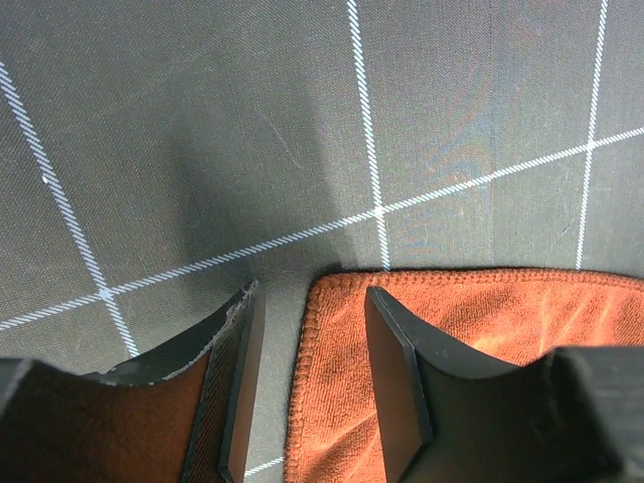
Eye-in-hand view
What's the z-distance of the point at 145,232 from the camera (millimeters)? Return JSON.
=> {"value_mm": 133}
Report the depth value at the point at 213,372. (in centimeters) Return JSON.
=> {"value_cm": 7.9}
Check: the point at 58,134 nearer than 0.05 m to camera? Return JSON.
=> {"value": false}
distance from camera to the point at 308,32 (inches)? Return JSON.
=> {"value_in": 5.0}
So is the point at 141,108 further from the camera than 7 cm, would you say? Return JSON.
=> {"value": true}
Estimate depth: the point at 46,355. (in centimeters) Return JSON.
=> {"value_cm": 13.7}
